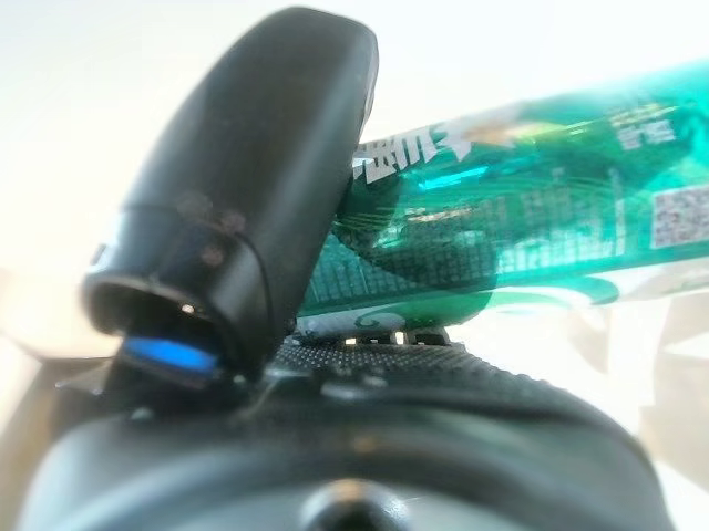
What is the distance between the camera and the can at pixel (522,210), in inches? Somewhere near 2.9 in.
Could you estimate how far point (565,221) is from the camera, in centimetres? Estimated at 7.4 cm.
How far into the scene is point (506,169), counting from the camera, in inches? I'd estimate 2.9 in.
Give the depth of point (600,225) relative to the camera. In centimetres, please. About 7.3 cm from the camera.
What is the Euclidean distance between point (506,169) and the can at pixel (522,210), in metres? About 0.010 m, straight-line.
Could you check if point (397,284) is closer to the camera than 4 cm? no
